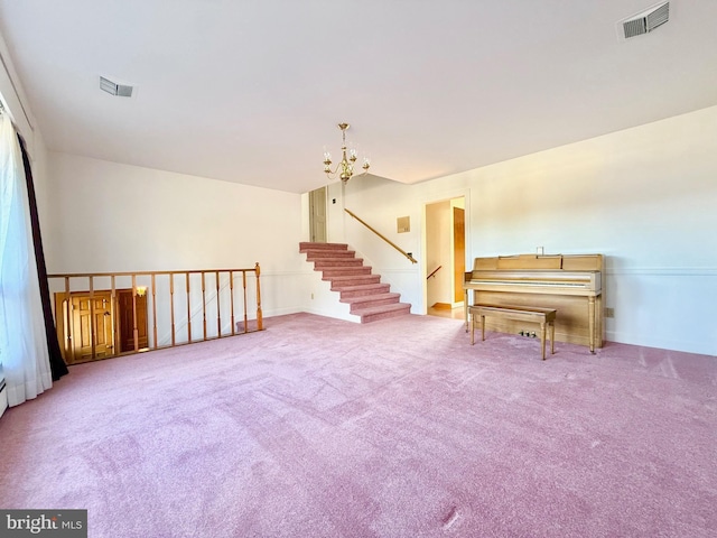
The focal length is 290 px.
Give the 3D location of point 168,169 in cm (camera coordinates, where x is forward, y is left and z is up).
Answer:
(463, 300, 157)

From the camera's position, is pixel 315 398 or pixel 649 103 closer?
pixel 315 398

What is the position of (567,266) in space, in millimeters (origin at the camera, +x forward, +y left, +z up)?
(3539, -2525, 34)

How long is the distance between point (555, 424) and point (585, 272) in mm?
2097

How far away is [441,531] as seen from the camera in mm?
1083

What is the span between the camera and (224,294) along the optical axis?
5250 mm

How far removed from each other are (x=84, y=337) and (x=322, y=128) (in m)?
4.20

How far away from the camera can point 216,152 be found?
3.94 m

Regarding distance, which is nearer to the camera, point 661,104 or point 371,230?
point 661,104

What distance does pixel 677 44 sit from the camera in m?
2.03

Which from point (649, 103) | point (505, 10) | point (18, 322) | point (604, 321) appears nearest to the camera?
point (505, 10)

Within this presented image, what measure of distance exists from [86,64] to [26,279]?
5.50 ft

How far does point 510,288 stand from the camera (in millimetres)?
3699

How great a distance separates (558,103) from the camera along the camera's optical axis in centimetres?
276

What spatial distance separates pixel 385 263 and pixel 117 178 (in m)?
4.70

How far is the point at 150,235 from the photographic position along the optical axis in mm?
4578

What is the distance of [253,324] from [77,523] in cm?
393

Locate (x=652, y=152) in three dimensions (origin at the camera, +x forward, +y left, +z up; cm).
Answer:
(322, -324, 128)

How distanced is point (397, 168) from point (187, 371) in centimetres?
382

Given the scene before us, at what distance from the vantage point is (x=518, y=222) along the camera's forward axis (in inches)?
168

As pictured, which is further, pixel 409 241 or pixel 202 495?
pixel 409 241

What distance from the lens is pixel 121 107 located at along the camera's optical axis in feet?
8.98

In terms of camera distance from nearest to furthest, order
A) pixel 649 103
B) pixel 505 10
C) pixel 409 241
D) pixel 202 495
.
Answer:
pixel 202 495, pixel 505 10, pixel 649 103, pixel 409 241
